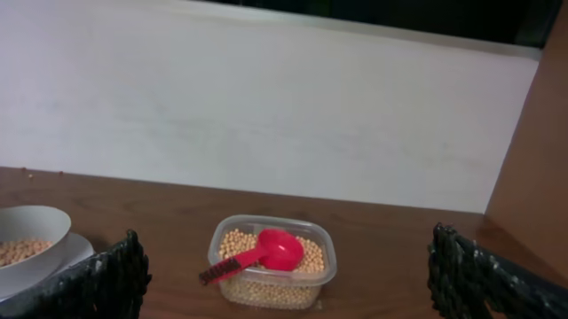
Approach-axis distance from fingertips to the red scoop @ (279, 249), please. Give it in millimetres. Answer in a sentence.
Looking down the gripper's axis, the fingertips are behind the red scoop @ (279, 249) by 224 millimetres.
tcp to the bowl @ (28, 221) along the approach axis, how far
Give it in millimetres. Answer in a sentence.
Ignoring sideways offset, the bowl @ (28, 221) is ahead of the fingertips along the tool axis by 212 millimetres.
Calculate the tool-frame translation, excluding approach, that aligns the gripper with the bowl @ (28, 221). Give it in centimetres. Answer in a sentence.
To center the bowl @ (28, 221) on the tool axis, the gripper moves 31.2 centimetres left and 14.6 centimetres down.
